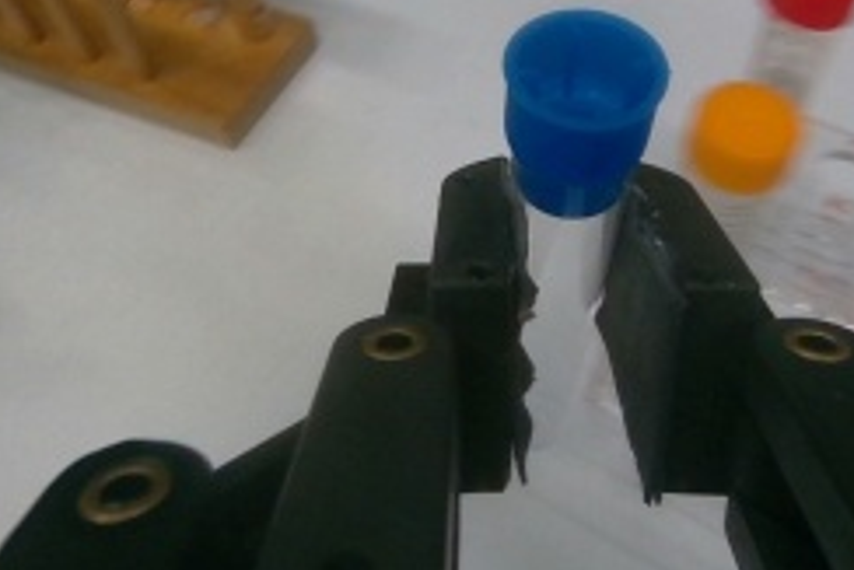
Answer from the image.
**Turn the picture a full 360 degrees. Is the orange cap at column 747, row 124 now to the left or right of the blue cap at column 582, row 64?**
right

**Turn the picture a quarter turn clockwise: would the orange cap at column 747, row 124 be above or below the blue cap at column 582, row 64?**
below

